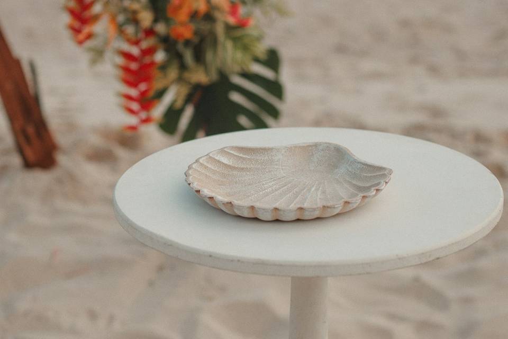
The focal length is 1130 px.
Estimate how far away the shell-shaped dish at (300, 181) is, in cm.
180.0
